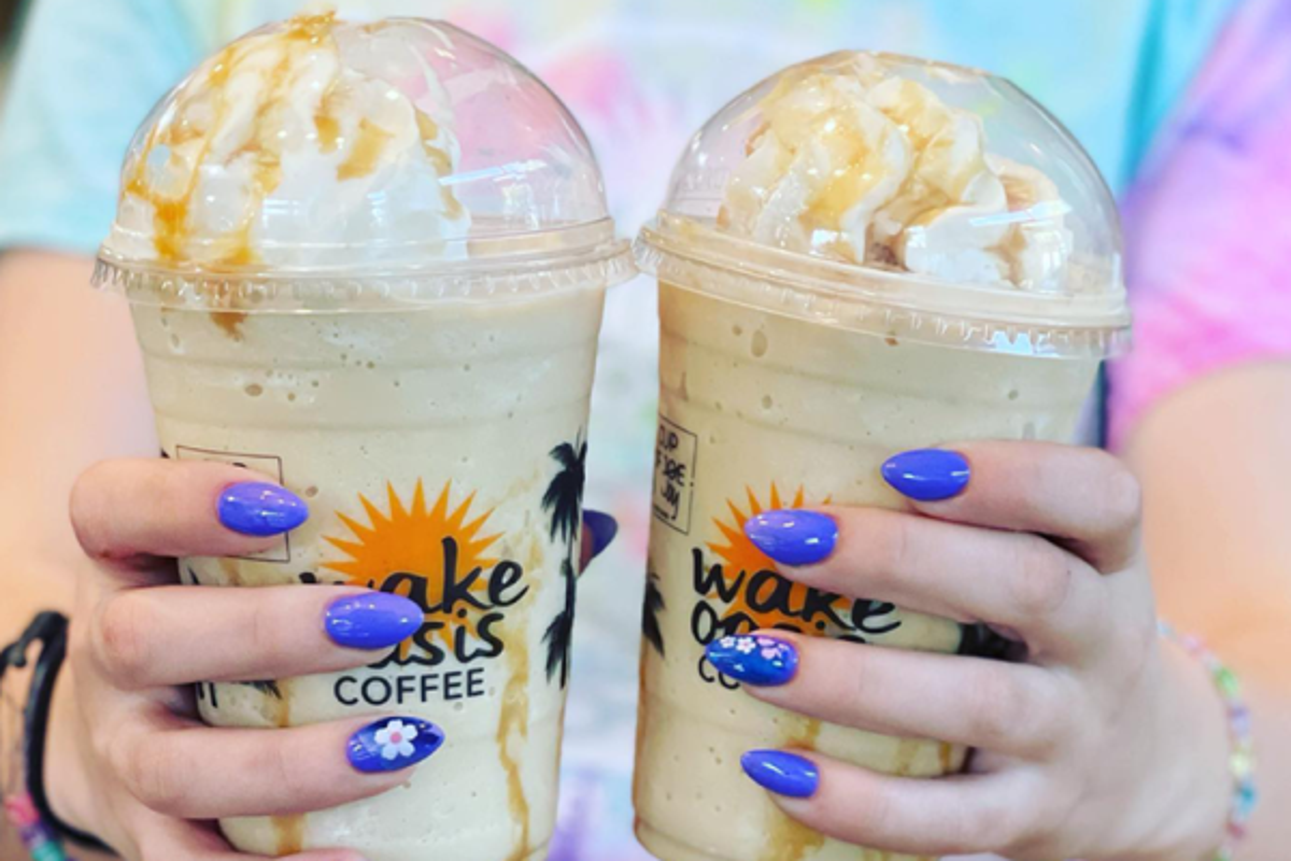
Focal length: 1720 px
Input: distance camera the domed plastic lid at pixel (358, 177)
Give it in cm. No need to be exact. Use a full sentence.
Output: From where the picture was taken, the domed plastic lid at pixel (358, 177) is about 32 cm away.
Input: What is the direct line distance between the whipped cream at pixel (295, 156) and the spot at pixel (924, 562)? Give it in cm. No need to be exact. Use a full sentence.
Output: Measured in 3D, the distance from the whipped cream at pixel (295, 156) to the spot at pixel (924, 562) is 14 cm.
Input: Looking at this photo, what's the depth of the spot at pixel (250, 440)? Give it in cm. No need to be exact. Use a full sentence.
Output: In camera coordinates, the spot at pixel (250, 440) has a depth of 34 cm.
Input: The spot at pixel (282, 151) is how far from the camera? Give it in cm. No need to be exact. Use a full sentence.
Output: The spot at pixel (282, 151) appears at a camera distance of 33 cm.
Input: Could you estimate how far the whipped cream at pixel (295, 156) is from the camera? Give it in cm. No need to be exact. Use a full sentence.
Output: Looking through the camera, the whipped cream at pixel (295, 156) is about 32 cm away.
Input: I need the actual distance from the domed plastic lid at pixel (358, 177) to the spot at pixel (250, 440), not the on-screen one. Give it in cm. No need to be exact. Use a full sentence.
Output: The distance separating the domed plastic lid at pixel (358, 177) and the spot at pixel (250, 440) is roughly 6 cm.
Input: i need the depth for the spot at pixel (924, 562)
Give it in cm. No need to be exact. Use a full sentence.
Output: Along the camera's viewing axis, the spot at pixel (924, 562) is 33 cm out.
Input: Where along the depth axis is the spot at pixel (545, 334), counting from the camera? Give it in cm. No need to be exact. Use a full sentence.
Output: From the lens, the spot at pixel (545, 334) is about 35 cm away.
